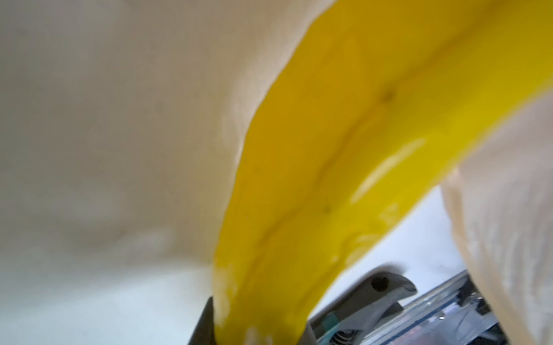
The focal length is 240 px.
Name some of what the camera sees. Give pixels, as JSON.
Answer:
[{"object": "banana", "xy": [338, 150]}, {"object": "plastic bag", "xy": [529, 207]}]

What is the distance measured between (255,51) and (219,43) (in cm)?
1.0

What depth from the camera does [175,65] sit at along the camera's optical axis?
59mm

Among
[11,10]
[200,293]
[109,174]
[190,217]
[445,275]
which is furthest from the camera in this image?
[445,275]

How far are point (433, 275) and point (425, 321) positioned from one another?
0.120 metres

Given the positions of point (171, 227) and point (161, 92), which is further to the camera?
point (171, 227)

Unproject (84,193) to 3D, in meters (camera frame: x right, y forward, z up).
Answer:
(-0.057, 0.064, -0.006)

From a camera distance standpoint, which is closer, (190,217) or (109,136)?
(109,136)

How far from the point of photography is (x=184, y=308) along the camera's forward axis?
4.29 inches

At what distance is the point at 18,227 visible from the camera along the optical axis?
2.36 inches

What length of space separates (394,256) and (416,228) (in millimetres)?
26

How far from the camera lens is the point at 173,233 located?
8.6cm

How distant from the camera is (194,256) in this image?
0.096m

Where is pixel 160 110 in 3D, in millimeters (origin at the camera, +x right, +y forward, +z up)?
(-32, 62, 16)

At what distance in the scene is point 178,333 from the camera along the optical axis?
4.60 inches

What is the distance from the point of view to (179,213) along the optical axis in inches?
3.25

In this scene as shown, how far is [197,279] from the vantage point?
10.4 cm

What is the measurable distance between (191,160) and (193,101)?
1.8 centimetres
